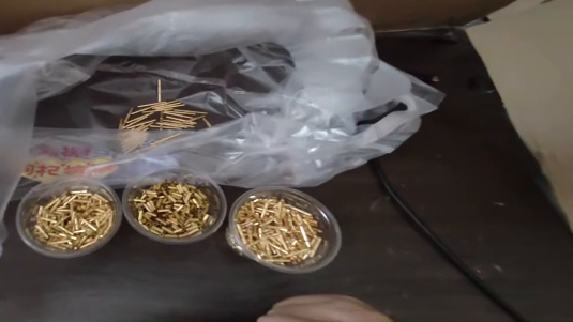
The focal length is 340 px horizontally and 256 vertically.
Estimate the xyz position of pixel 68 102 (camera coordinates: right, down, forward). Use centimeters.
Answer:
(-19.5, -7.1, 27.7)

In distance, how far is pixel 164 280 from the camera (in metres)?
0.244

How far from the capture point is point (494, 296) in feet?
1.128

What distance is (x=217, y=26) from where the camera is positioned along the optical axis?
11.5 cm

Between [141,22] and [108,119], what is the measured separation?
21.3cm

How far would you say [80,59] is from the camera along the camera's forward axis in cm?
25.4

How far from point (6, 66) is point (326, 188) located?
0.930 ft

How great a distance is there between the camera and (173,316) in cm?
23.4

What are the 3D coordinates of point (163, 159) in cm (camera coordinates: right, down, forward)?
(-9.0, 0.1, 26.3)

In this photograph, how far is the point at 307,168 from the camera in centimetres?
29.1

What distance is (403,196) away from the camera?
35.9cm

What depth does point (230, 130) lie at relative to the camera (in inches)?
11.68

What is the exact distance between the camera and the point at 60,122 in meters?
0.281

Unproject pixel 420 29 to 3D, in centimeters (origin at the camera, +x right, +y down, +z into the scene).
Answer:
(15.1, -21.4, 50.2)
